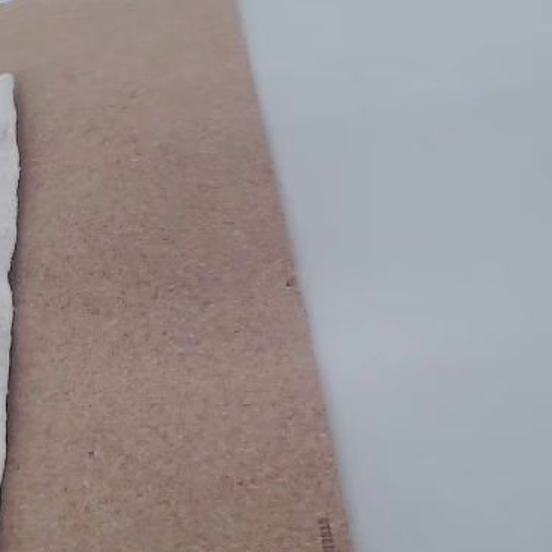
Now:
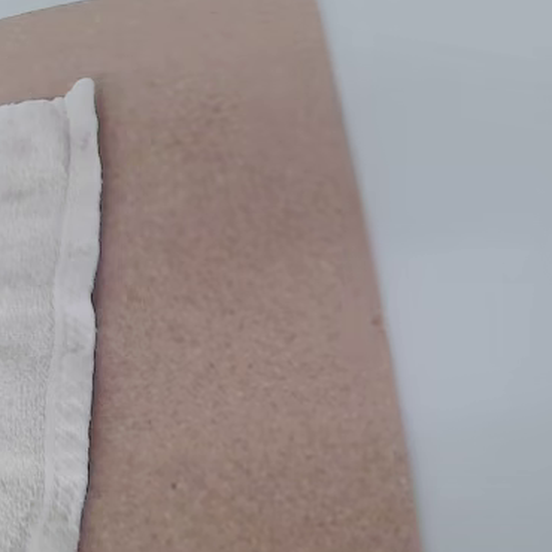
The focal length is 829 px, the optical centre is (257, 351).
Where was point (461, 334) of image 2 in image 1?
[376, 291]
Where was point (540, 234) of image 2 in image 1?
[455, 193]
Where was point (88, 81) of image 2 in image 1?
[8, 76]
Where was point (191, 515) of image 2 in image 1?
[109, 481]
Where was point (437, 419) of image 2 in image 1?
[355, 375]
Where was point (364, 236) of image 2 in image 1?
[275, 203]
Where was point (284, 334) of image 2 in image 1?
[197, 301]
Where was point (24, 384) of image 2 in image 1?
out of view
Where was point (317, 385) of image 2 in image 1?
[231, 347]
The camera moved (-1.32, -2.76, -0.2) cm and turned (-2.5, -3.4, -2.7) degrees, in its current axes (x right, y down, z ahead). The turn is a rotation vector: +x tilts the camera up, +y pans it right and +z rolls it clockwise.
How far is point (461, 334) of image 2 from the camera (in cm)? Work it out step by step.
In image 1: (376, 291)
Lens distortion: too large to triangulate
Estimated depth ≈ 31.0 cm
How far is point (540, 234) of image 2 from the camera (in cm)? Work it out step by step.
In image 1: (455, 193)
Lens distortion: too large to triangulate
Estimated depth ≈ 32.6 cm
